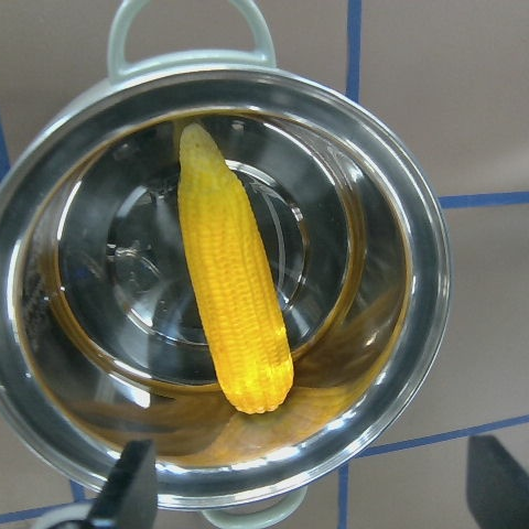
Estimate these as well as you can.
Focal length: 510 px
Image up/down needed from the gripper's centerline for the corn ... Up
the corn distance from viewpoint ... 28.5 centimeters
the corn left-right offset relative to the gripper ... Left 3.5 centimeters
